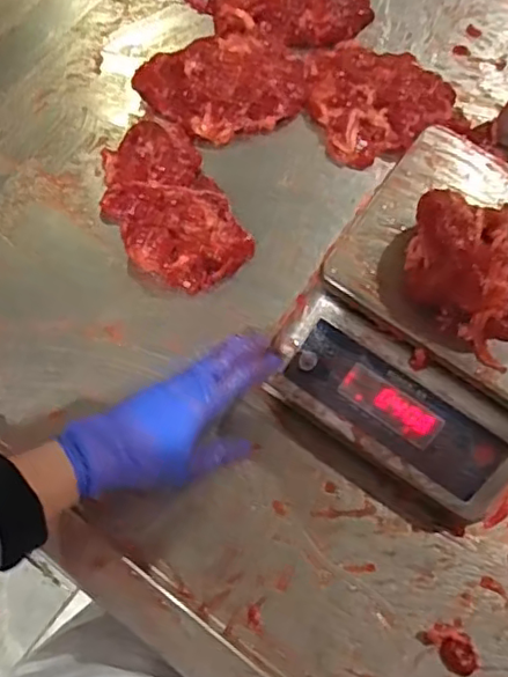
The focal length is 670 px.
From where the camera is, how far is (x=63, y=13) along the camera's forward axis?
2.522ft

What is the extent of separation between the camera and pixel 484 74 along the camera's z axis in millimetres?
765

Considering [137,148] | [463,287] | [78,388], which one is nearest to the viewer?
[463,287]

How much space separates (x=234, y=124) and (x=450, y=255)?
0.303 metres

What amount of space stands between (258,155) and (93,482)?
0.407 m

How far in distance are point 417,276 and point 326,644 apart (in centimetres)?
30.1

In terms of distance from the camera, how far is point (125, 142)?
2.198 ft

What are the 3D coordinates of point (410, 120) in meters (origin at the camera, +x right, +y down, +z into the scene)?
(0.160, -0.224, 0.710)

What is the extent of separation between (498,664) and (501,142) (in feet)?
1.635

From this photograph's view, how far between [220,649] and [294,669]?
0.253 feet

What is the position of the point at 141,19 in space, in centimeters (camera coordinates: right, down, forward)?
(-12.7, -36.0, 76.1)

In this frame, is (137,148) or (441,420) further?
(137,148)

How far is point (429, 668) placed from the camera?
533 mm

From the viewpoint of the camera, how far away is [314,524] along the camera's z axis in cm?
56.6

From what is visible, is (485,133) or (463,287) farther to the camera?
(485,133)

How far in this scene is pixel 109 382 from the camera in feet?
1.928

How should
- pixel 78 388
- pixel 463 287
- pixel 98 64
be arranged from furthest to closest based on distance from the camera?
1. pixel 98 64
2. pixel 78 388
3. pixel 463 287

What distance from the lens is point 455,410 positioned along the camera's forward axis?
541 mm

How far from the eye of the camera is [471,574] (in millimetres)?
566

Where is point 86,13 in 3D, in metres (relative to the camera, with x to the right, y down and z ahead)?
(-0.193, -0.372, 0.769)

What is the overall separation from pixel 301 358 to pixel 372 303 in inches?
3.10

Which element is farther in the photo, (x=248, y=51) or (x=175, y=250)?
(x=248, y=51)

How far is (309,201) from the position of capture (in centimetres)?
68.9
